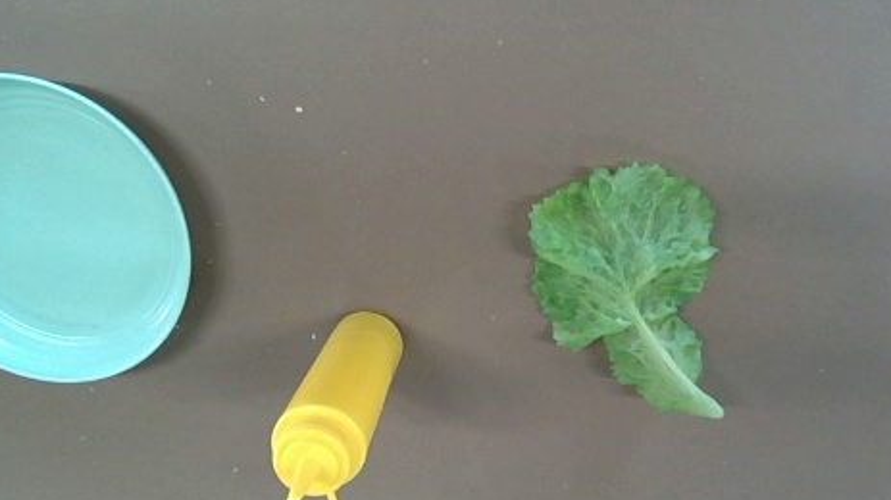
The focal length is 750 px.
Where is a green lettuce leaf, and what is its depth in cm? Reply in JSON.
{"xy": [628, 277], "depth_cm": 45.0}
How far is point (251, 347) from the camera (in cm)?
50.5
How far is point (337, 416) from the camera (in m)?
0.36
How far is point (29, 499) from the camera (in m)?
0.56
